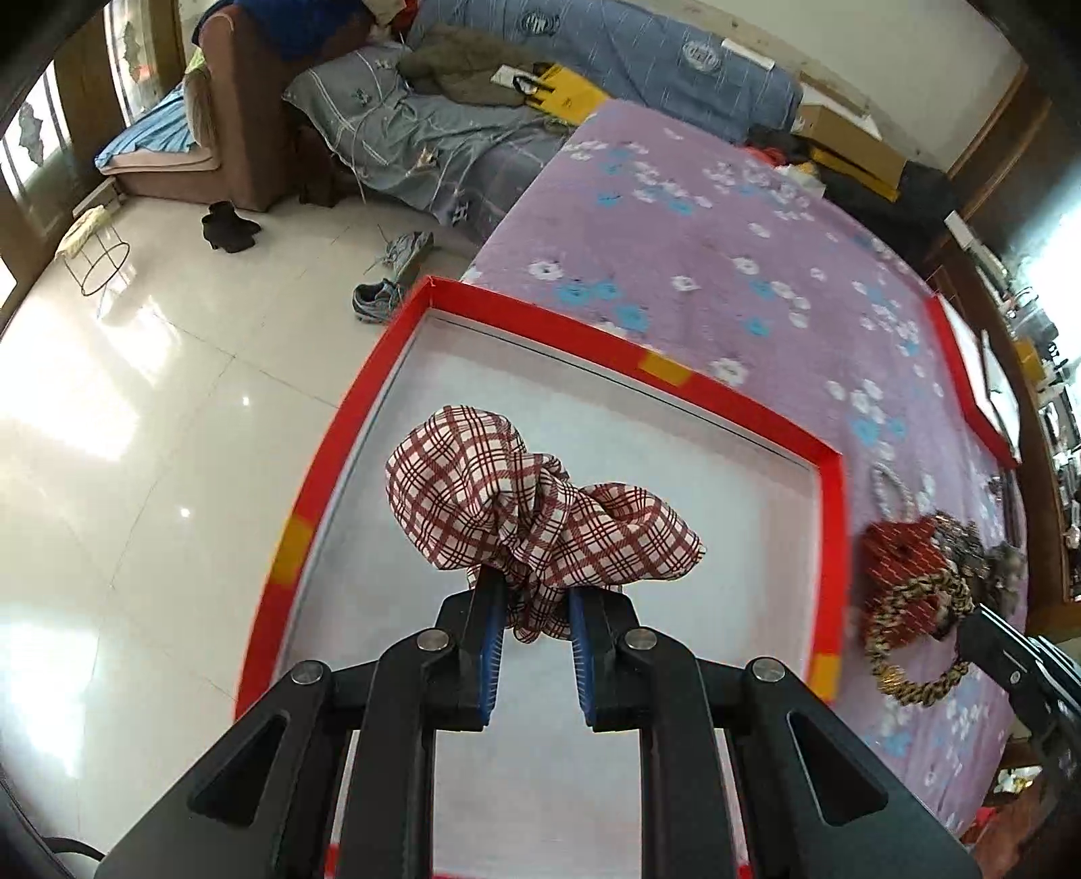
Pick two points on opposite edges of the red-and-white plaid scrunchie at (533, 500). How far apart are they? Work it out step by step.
True size ≈ 6.2 cm
Edge pixels: (422, 423), (611, 588)
Size in the image = √((611 - 422)² + (588 - 423)²) = 251 px
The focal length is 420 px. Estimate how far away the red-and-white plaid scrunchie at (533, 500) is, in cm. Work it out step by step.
Distance = focal length · true size / size in the image = 420 · 6.2 / 251 = 10.4 cm
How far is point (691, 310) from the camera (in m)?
0.264
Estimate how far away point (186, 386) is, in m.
0.923
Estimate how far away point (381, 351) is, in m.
0.165
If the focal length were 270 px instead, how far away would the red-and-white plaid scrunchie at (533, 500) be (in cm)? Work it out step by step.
Distance = focal length · true size / size in the image = 270 · 6.2 / 251 = 6.7 cm
